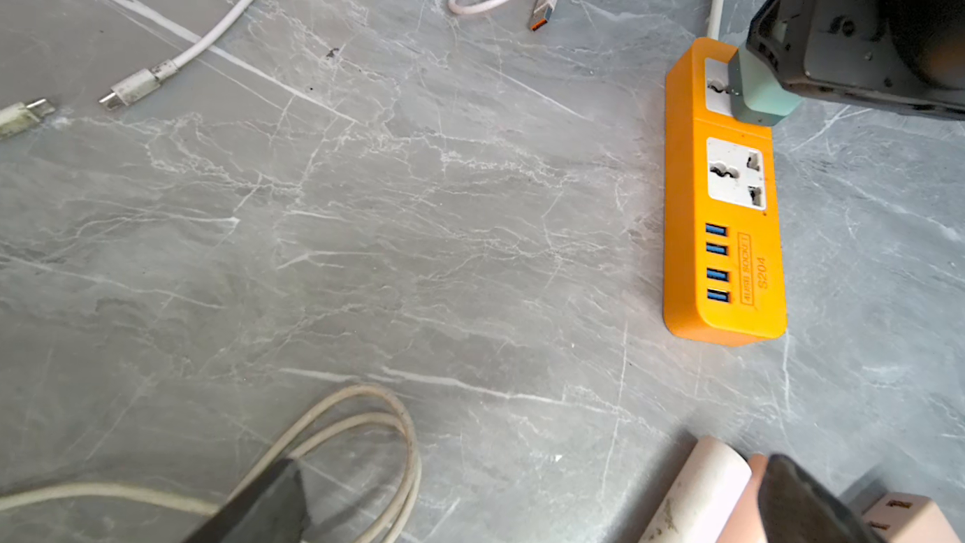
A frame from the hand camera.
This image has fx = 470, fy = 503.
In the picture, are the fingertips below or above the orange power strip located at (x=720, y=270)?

Below

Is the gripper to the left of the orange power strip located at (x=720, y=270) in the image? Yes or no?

Yes

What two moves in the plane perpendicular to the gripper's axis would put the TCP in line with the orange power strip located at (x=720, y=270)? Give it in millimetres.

89 to the right, then 36 down

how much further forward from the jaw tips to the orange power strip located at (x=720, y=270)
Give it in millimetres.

128

